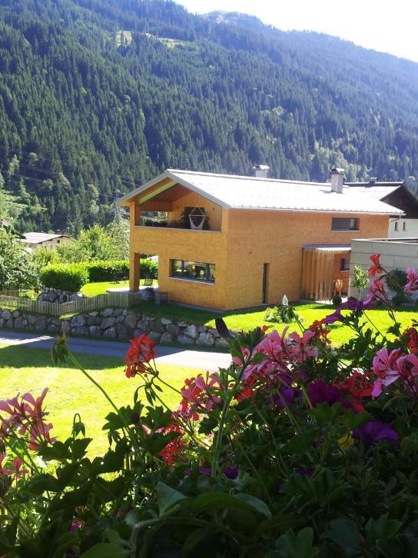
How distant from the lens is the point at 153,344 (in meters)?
1.41

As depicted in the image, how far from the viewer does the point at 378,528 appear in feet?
2.42

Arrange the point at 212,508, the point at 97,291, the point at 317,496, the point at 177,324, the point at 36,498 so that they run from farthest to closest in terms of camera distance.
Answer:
the point at 97,291
the point at 177,324
the point at 36,498
the point at 317,496
the point at 212,508

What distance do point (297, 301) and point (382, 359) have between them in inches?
817

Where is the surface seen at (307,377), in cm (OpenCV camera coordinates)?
(25, 25, 151)

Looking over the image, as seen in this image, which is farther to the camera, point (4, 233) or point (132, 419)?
point (4, 233)

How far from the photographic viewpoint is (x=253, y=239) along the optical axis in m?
20.0

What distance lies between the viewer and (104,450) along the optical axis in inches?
332

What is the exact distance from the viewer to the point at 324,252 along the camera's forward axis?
21.2 metres

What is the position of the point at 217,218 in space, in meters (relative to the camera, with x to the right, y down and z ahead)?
(0.27, -2.01, 20.25)

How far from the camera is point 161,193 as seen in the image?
21707 mm

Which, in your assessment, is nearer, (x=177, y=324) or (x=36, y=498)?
(x=36, y=498)

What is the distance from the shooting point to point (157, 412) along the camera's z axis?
114cm

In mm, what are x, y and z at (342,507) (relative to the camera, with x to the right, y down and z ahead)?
(205, 352, 918)

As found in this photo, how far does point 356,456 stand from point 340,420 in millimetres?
66

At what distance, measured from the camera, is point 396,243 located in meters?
18.0

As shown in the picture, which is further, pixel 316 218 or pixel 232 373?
pixel 316 218

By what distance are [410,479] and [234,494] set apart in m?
0.48

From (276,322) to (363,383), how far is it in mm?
15025

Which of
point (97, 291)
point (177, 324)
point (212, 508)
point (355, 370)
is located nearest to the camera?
point (212, 508)

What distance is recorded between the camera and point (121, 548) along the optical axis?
56 centimetres

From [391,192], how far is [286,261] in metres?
12.9

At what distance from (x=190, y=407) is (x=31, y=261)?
27.4 m
